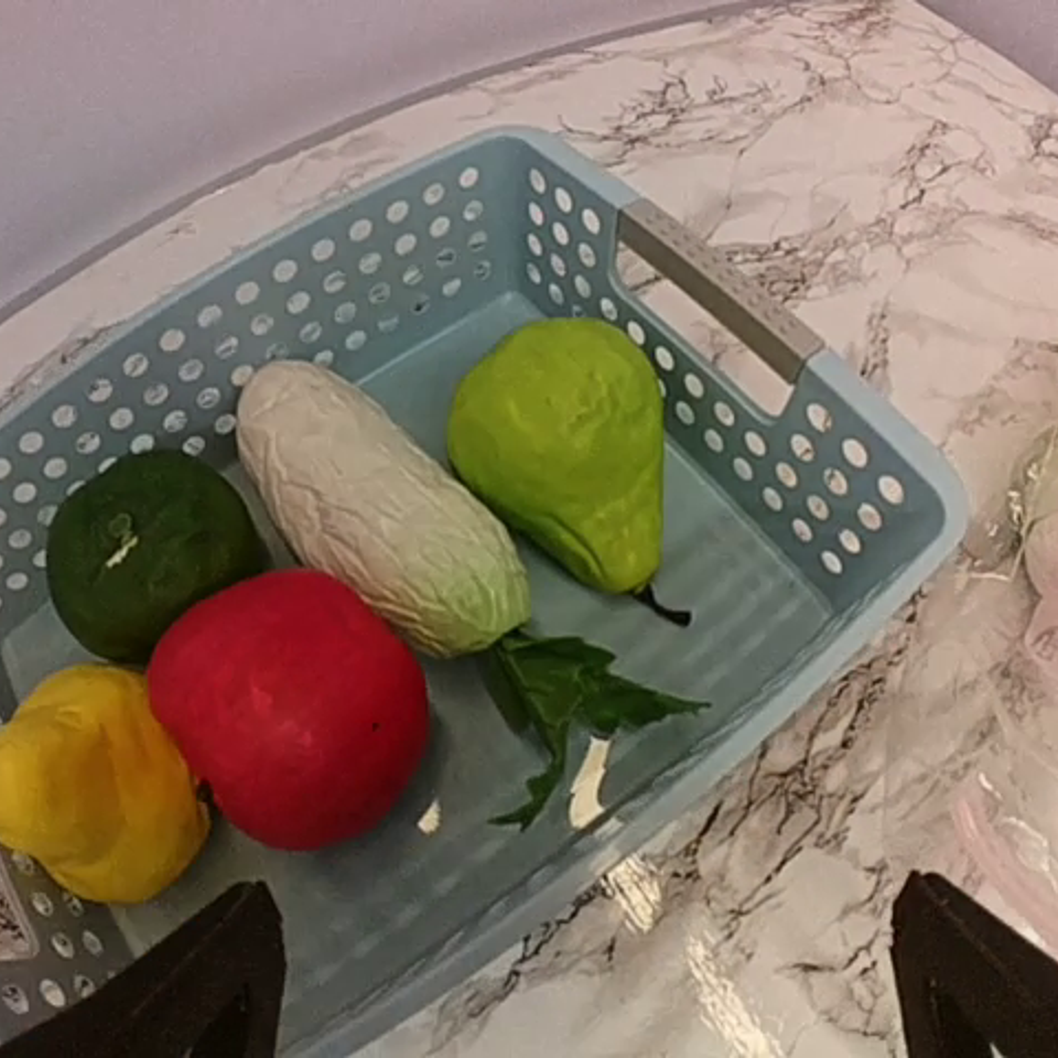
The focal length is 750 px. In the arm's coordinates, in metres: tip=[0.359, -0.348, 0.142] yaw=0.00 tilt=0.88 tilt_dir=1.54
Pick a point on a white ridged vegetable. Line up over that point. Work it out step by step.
White ridged vegetable: pixel (362, 505)
Where the gripper would land: (573, 909)
Offset right in the image ≈ -0.061 m
Offset up in the image ≈ 0.110 m
Image right, in the arm's axes = (cos(yaw), sin(yaw)) = (cos(0.00), sin(0.00)) = (1.000, 0.000)
Image up, in the arm's axes = (-sin(yaw), cos(yaw)) = (0.000, 1.000)
Move = offset right × image right + offset up × image up = -0.061 × (1.000, 0.000) + 0.110 × (0.000, 1.000) = (-0.061, 0.110) m
Goal = tip + move = (0.359, -0.348) + (-0.061, 0.110) = (0.298, -0.238) m
Length of the move = √((-0.061)² + 0.110²) = 0.126 m
Lined up before moving (within 0.02 m)? 0.126 ≥ 0.02, so no
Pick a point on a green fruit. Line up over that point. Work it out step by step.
Green fruit: pixel (157, 534)
Where the gripper would land: (573, 909)
Offset right in the image ≈ -0.126 m
Offset up in the image ≈ 0.100 m
Image right, in the arm's axes = (cos(yaw), sin(yaw)) = (cos(0.00), sin(0.00)) = (1.000, 0.000)
Image up, in the arm's axes = (-sin(yaw), cos(yaw)) = (0.000, 1.000)
Move = offset right × image right + offset up × image up = -0.126 × (1.000, 0.000) + 0.100 × (0.000, 1.000) = (-0.126, 0.100) m
Goal = tip + move = (0.359, -0.348) + (-0.126, 0.100) = (0.233, -0.248) m
Length of the move = √((-0.126)² + 0.100²) = 0.161 m
Lined up before moving (within 0.02 m)? 0.161 ≥ 0.02, so no
